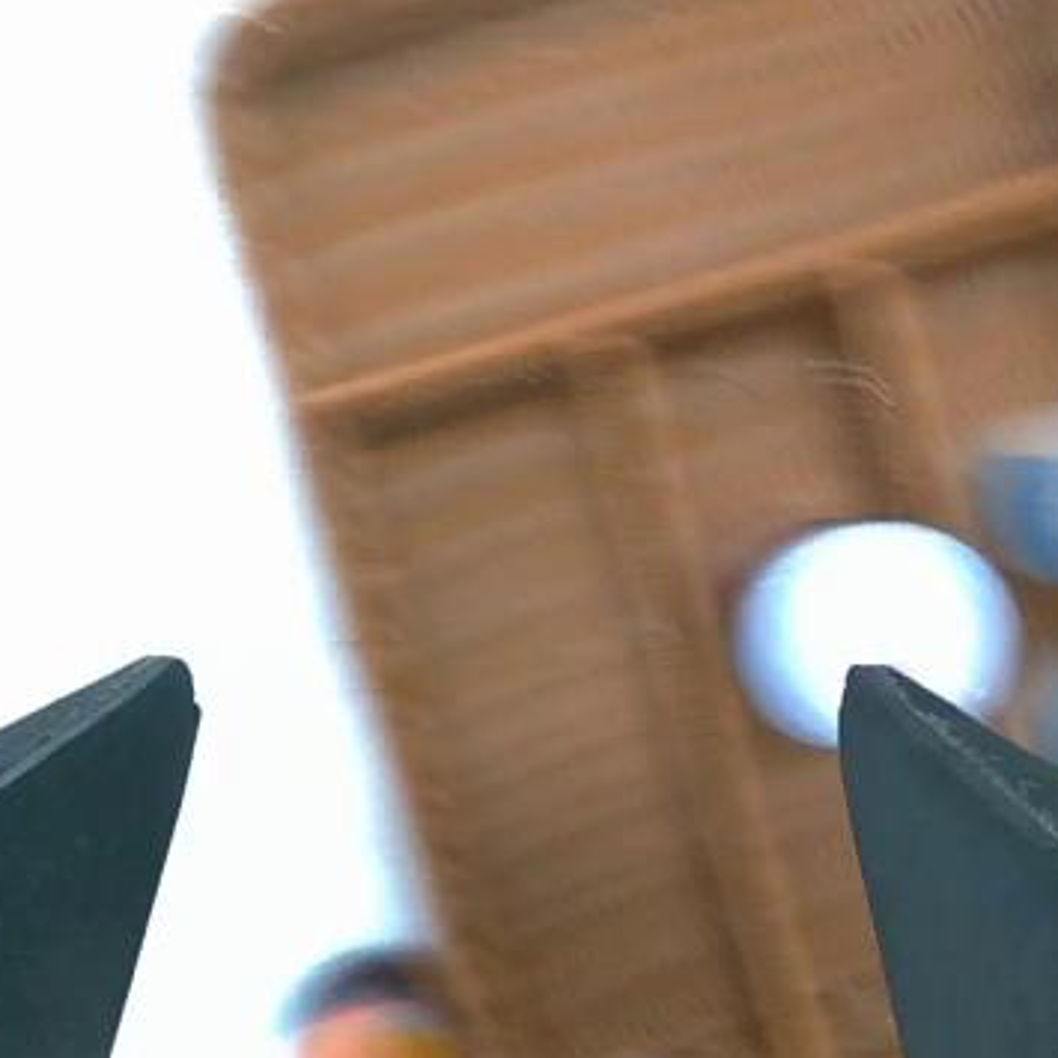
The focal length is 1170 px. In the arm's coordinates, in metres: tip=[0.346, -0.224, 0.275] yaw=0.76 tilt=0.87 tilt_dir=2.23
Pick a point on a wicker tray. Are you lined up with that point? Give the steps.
Wicker tray: at (678, 195)
Spot straight below the gripper: (455, 586)
Offset right in the picture: about 0.076 m
Offset up in the picture: about 0.135 m
Picture right, in the arm's axes = (cos(yaw), sin(yaw)) = (cos(0.76), sin(0.76)) = (0.725, 0.689)
Picture up, in the arm's axes = (-sin(yaw), cos(yaw)) = (-0.689, 0.725)
Move = offset right * picture right + offset up * picture up = 0.076 * (0.725, 0.689) + 0.135 * (-0.689, 0.725) = (-0.038, 0.150) m
Target = tip + move = (0.346, -0.224) + (-0.038, 0.150) = (0.308, -0.074) m
Distance to move = sqrt((-0.038)^2 + 0.150^2) = 0.155 m
Lined up (within 0.02 m)? 0.155 >= 0.02, so no
